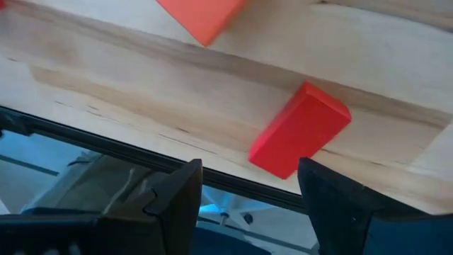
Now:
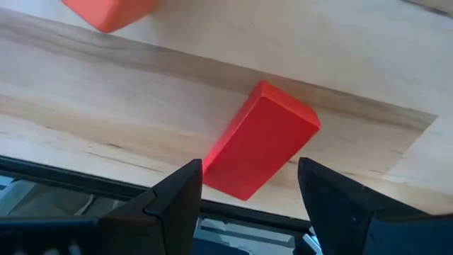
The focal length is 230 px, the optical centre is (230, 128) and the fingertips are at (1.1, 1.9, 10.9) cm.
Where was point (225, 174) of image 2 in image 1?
[271, 155]
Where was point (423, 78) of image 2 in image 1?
[443, 84]
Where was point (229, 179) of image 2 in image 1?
[273, 161]
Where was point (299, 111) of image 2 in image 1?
[334, 106]
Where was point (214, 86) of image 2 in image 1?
[267, 85]
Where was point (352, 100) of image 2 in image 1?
[381, 100]
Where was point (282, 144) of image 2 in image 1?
[319, 133]
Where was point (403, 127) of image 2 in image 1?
[425, 124]
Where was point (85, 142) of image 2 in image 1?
[159, 126]
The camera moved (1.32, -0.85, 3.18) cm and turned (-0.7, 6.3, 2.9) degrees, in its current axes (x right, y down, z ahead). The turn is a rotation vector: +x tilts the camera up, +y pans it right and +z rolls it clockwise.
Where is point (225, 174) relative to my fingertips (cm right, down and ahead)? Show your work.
Match in image 1: (271, 155)
Lens distortion: small
With the camera's turn undone = (271, 155) rotated by (0.7, -6.3, -2.9) degrees = (246, 150)
Parallax in y = 150 - 174 = -24 px
Pixels from centre = 150 - 128 = 22 px
Depth = (focal length * move down - pixels from centre * move ahead) / parallax = (230 * (-0.85) - 22 * 3.18) / (-24) = (-195.5 - 69.96) / (-24) = -265.46 / (-24) = 11.1 cm
Right of the camera = (x - centre x) * depth / focal length = (225 - 230) * 11.1 / 230 = -0.2 cm
Down from the camera = (y - centre y) * depth / focal length = (174 - 128) * 11.1 / 230 = 2.2 cm
From the fingertips = (right, down, depth) - fingertips = (-0.2, 2.2, 11.1) - (1.1, 1.9, 10.9) = (-1.3, 0.3, 0.2) cm
If I closed now, would that point be between the fingertips? yes
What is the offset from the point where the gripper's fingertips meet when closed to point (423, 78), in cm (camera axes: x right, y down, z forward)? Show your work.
Match in image 1: (443, 84)
Lens distortion: small
With the camera's turn undone = (443, 84) rotated by (0.7, -6.3, -2.9) degrees = (398, 76)
Parallax in x = 398 - 423 = -25 px
Pixels from centre = 398 - 230 = 168 px
Depth = (focal length * move right - pixels from centre * move ahead) / parallax = (230 * 1.32 - 168 * 3.18) / (-25) = (303.6 - 534.24) / (-25) = -230.64 / (-25) = 9.2 cm
Right of the camera = (x - centre x) * depth / focal length = (423 - 230) * 9.2 / 230 = 7.7 cm
Down from the camera = (y - centre y) * depth / focal length = (78 - 128) * 9.2 / 230 = -2.0 cm
From the fingertips = (right, down, depth) - fingertips = (7.7, -2.0, 9.2) - (1.1, 1.9, 10.9) = (6.6, -3.9, -1.7) cm
If I closed now, would that point be between the fingertips? no
